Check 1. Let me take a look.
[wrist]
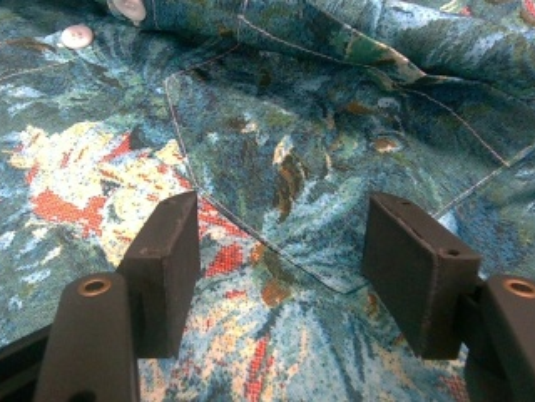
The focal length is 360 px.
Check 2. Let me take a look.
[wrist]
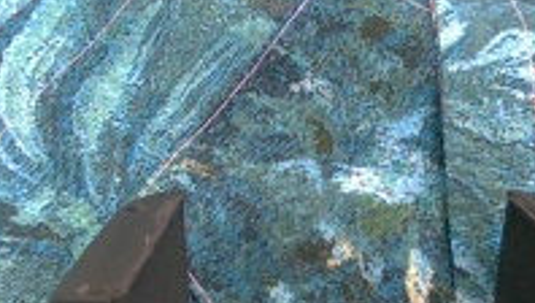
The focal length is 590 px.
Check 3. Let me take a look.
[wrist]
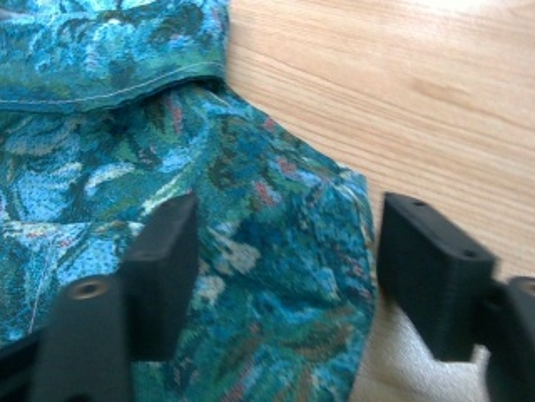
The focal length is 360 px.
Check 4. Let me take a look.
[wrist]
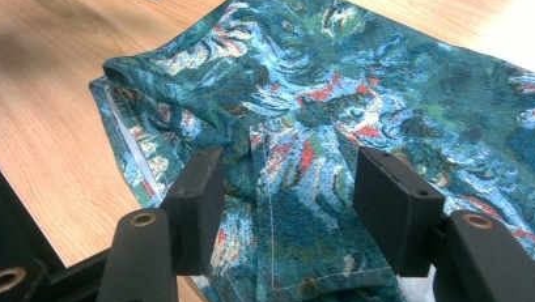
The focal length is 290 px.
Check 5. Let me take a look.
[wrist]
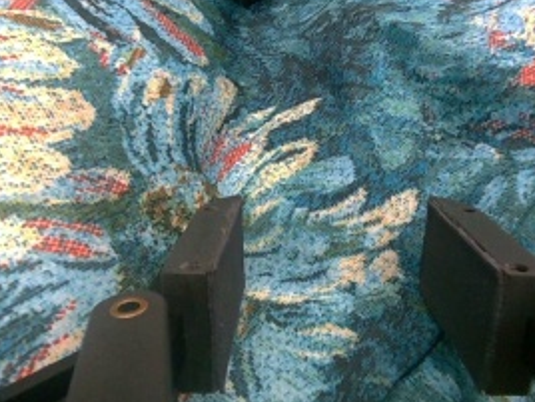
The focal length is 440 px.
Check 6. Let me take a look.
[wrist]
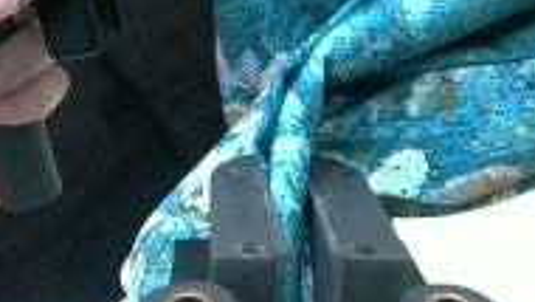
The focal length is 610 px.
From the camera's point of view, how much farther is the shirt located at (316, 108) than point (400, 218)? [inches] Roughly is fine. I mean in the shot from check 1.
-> 2in
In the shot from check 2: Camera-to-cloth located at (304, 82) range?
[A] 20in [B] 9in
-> B
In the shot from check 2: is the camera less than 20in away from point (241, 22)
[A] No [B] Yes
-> B
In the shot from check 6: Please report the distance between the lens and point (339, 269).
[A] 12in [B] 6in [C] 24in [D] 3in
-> D
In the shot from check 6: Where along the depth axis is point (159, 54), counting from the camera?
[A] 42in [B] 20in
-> A
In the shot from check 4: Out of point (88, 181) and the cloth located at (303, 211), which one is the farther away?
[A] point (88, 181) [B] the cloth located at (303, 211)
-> A
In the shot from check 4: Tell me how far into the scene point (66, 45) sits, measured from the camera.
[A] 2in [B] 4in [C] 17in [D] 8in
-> D
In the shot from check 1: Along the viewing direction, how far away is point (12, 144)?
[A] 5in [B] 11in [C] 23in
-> A
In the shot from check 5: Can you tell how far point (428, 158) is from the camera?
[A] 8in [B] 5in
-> B
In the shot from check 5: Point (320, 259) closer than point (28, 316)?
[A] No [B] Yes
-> A
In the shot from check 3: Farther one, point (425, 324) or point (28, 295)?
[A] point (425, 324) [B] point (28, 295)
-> B
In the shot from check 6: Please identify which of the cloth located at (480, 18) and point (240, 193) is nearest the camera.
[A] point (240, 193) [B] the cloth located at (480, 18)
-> A
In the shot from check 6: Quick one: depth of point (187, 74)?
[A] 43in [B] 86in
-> A
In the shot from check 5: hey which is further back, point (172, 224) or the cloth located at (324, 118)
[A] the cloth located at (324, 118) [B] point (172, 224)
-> A
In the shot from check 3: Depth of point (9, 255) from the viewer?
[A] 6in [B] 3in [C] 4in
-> C
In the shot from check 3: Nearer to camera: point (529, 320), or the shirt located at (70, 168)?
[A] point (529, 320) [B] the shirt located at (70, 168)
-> A
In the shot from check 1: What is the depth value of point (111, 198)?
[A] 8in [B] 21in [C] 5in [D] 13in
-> C
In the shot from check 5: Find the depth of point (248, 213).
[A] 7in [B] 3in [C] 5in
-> C
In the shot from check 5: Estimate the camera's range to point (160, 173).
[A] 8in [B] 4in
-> B
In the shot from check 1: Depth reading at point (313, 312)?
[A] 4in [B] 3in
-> A
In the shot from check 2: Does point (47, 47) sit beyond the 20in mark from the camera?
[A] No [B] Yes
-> A
